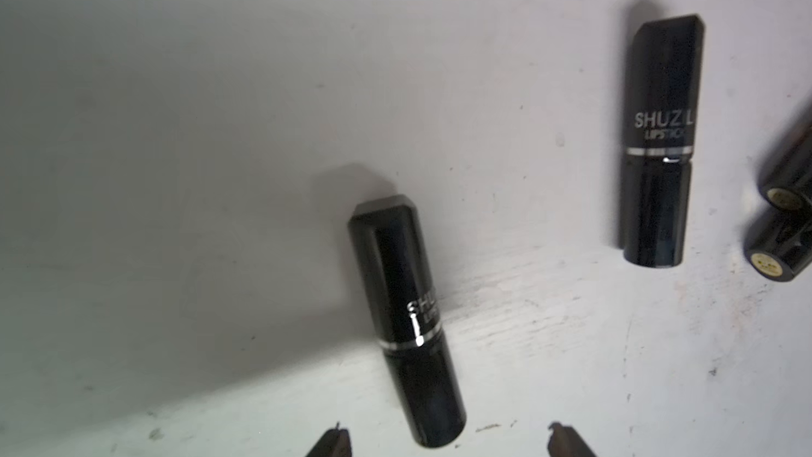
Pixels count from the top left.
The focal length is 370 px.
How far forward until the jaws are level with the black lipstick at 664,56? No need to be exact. 0.06 m
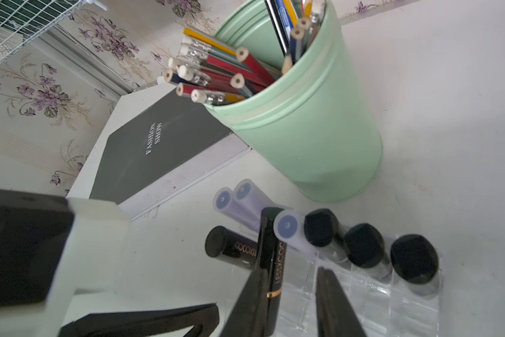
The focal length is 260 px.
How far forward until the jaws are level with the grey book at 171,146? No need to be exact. 0.25 m
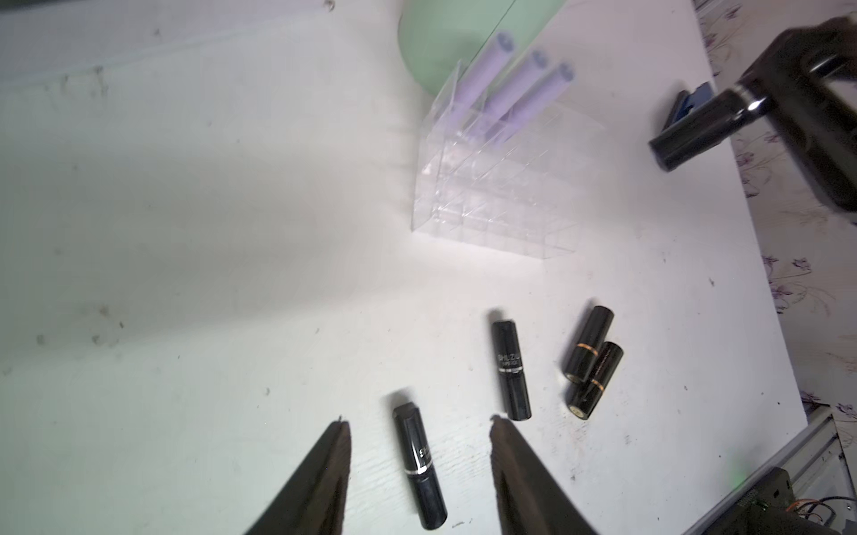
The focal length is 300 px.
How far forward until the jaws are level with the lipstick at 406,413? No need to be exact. 0.08 m
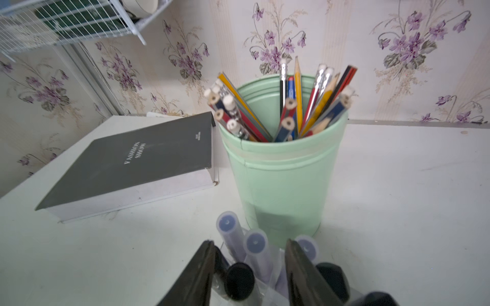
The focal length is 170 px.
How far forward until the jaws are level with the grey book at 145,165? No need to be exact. 0.18 m
